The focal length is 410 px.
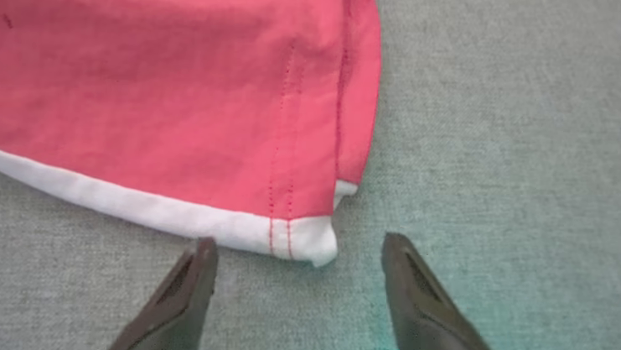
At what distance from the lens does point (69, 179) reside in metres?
0.116

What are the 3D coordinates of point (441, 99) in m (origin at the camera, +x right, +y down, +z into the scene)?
(0.047, -0.027, 0.154)

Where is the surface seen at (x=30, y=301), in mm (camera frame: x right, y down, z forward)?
(-75, 33, 103)

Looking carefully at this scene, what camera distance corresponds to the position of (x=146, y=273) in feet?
0.364

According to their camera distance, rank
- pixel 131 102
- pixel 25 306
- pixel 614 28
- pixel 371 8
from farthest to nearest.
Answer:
pixel 614 28 > pixel 371 8 > pixel 131 102 > pixel 25 306

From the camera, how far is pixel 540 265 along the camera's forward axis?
12.6 cm

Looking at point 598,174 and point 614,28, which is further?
point 614,28

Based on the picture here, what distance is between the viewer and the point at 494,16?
0.183 meters

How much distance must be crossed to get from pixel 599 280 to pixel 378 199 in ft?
0.235

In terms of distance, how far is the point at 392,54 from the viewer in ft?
0.532

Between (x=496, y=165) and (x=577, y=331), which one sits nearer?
(x=577, y=331)

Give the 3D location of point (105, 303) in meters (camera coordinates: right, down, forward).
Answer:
(-0.055, 0.034, 0.105)

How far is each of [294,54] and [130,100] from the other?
5.6cm

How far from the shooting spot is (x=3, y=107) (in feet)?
0.402

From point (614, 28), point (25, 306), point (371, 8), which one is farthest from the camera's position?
point (614, 28)

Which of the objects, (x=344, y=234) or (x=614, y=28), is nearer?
(x=344, y=234)

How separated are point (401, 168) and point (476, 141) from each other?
30 millimetres

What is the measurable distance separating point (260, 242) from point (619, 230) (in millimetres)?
116

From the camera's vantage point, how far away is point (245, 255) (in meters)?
0.117

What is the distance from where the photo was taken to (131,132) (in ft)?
0.420

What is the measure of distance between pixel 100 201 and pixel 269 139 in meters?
0.053

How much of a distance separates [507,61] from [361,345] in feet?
0.410

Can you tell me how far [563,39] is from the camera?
18.1cm
